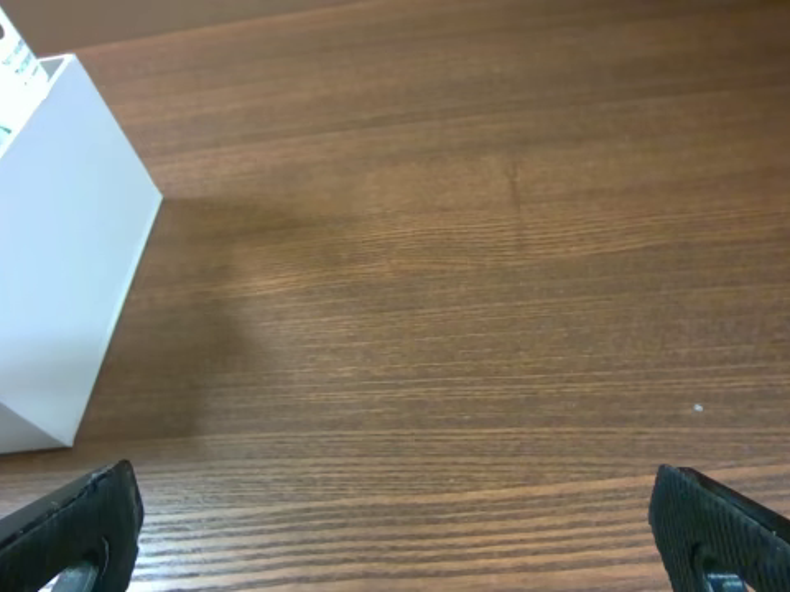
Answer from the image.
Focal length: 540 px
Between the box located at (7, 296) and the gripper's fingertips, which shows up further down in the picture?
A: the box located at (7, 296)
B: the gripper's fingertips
B
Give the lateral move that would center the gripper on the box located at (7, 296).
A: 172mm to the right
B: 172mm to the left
B
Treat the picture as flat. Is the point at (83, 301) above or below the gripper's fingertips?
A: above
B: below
A
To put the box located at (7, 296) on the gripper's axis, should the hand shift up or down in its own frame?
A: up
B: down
B
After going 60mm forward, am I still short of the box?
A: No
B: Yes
B
